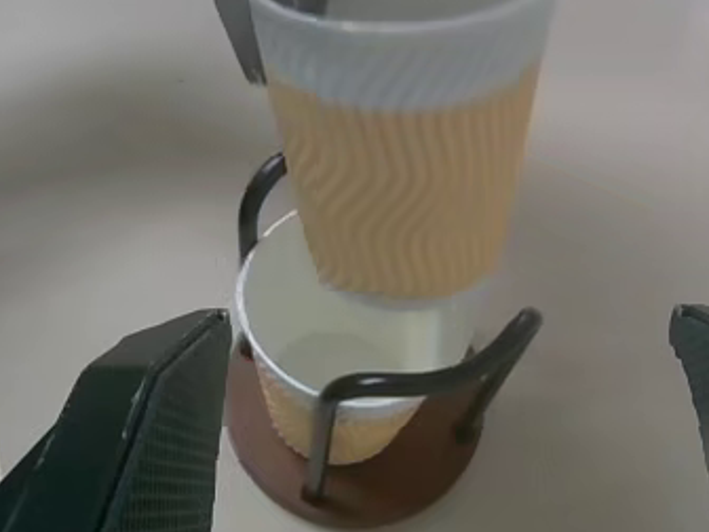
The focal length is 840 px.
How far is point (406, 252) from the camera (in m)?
0.202
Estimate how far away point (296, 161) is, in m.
0.192
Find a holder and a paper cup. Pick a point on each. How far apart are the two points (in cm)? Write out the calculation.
Holder: at (376, 490), depth ≈ 30.7 cm
Paper cup: at (399, 89), depth ≈ 16.5 cm
Gap in the image plane ≈ 11.9 cm
Depth gap = 30.7 − 16.5 = 14.2 cm
Straight-line distance = √(gap in the image plane² + depth gap²) = √(11.9² + 14.2²) = 18.5 cm
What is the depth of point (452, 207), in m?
0.194
